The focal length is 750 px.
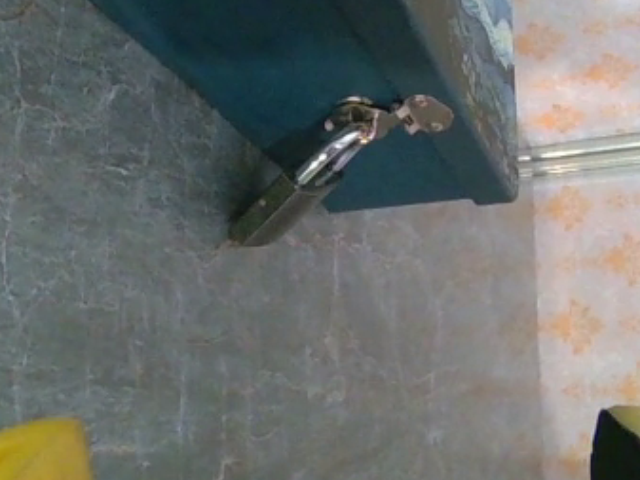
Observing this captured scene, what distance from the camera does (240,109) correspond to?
0.748ft

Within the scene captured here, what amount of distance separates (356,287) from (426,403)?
0.109 m

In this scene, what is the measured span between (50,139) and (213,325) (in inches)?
3.07

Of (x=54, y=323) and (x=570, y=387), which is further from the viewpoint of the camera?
(x=570, y=387)

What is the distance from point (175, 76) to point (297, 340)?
0.349 feet

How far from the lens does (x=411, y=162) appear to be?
9.94 inches

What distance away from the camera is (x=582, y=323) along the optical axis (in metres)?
0.810

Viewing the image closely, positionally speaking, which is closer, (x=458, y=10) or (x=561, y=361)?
(x=458, y=10)

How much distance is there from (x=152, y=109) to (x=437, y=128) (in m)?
0.083

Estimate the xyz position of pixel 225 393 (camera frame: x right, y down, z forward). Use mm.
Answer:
(-28, 45, 225)

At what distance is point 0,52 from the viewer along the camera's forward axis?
0.155m

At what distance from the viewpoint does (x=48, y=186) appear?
0.544ft

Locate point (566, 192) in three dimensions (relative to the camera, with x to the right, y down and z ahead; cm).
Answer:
(29.3, -5.7, 87.6)

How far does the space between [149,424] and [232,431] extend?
0.133 feet

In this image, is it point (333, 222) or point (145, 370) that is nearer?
point (145, 370)

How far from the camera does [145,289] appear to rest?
195 millimetres

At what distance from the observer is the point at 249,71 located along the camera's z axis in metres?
0.206

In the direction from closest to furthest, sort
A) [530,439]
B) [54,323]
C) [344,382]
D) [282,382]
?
[54,323]
[282,382]
[344,382]
[530,439]

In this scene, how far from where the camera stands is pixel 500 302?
0.600 metres

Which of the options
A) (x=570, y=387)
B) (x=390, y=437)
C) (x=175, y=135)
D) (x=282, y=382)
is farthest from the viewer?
(x=570, y=387)

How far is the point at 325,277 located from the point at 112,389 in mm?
129

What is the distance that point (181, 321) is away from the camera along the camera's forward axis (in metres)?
0.208

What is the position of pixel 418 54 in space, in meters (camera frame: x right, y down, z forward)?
(0.025, -0.048, 0.187)
